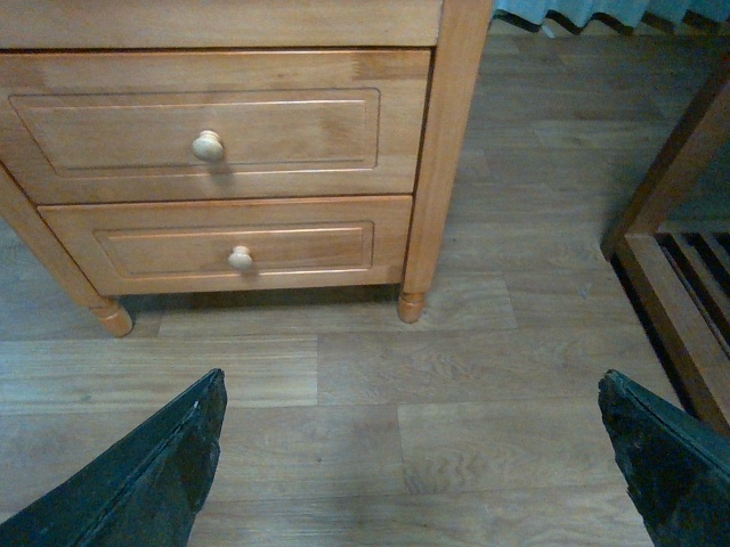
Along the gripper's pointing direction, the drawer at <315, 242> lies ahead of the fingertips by 38 cm.
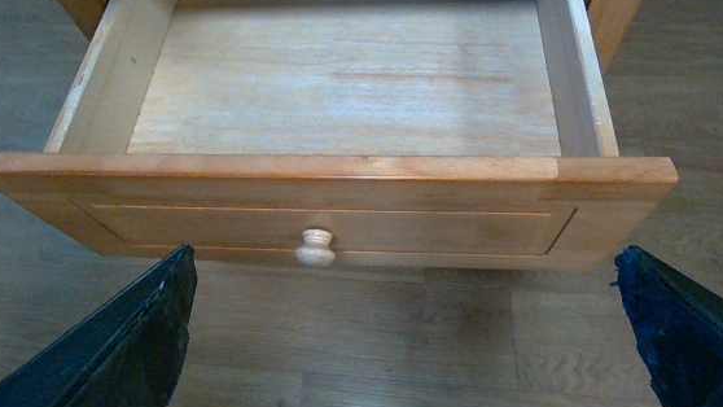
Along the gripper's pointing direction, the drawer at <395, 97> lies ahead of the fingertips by 30 cm.
